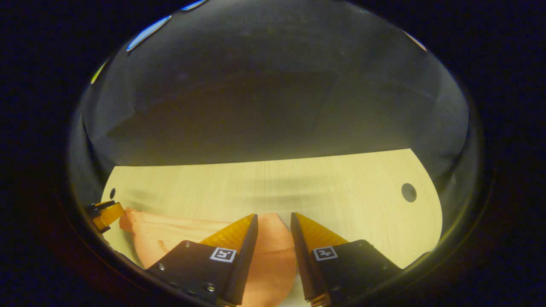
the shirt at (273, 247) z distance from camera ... 16 cm
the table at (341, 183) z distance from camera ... 24 cm
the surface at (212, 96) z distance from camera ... 16 cm
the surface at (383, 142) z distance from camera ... 25 cm
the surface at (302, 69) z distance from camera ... 13 cm
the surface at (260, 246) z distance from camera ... 16 cm
